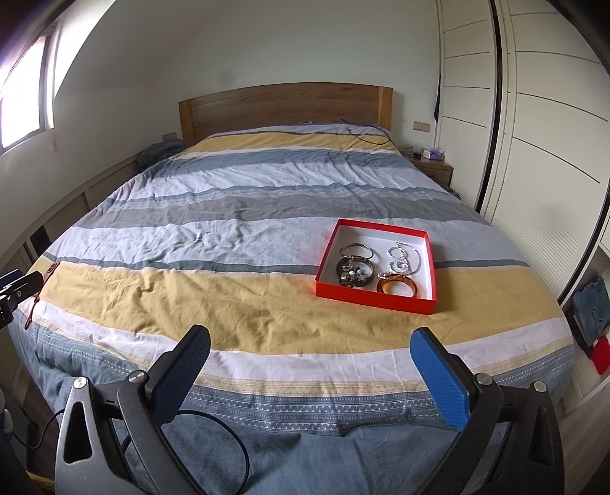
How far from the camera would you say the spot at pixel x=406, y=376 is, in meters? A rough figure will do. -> 0.26 m
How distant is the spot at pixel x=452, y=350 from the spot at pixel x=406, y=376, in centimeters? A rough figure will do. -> 9 cm
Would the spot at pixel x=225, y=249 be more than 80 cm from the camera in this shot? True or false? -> false
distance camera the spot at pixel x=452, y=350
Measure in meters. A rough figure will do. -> 0.29 m
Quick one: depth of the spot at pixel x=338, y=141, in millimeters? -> 1440 mm
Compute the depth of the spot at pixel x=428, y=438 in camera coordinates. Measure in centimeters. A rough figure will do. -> 19 cm
